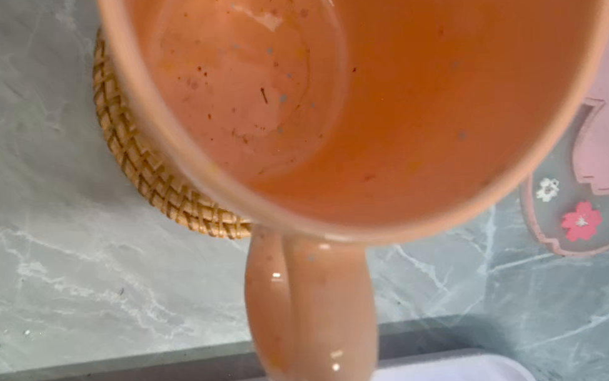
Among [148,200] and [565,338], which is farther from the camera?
[565,338]

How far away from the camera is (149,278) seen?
6.17 inches

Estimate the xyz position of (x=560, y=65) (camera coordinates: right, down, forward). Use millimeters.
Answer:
(43, -20, 90)

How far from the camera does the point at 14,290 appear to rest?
5.43 inches

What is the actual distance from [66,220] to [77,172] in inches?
0.69

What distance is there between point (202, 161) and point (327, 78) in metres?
0.11

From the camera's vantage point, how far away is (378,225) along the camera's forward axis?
3.07 inches

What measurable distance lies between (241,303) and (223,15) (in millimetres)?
104

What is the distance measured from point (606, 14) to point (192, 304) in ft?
0.46

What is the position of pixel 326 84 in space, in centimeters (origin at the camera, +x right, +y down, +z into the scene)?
(0.6, -3.5, 16.3)

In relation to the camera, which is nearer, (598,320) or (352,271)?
(352,271)

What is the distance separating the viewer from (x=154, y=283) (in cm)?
15.8

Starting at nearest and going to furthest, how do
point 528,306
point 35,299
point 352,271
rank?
point 352,271 < point 35,299 < point 528,306

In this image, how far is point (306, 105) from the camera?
0.16 m

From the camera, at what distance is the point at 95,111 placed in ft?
0.48

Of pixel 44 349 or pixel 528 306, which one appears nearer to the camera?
pixel 44 349

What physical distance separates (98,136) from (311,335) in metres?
0.11

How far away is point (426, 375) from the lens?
200 mm

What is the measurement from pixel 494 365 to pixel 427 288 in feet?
0.14

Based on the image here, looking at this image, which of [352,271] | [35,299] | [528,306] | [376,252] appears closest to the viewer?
[352,271]

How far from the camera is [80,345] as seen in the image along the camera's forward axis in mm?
148

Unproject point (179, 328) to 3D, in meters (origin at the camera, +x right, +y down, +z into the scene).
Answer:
(-0.051, 0.053, 0.162)

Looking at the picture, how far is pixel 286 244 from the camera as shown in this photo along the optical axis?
88mm
